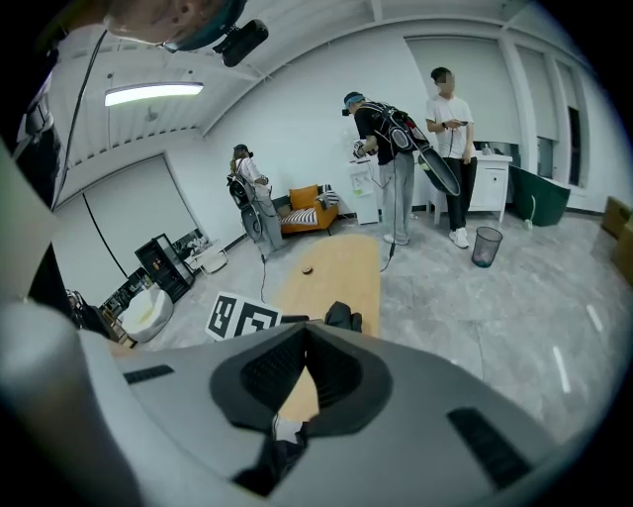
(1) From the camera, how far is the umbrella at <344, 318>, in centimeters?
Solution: 42.5 cm
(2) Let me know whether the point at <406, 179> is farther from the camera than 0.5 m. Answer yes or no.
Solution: yes
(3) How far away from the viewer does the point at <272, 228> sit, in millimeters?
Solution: 2025 mm
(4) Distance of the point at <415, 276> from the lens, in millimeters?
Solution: 1002 mm
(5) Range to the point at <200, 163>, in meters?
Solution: 2.391 m
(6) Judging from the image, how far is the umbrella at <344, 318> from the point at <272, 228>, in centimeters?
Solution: 180.4 cm
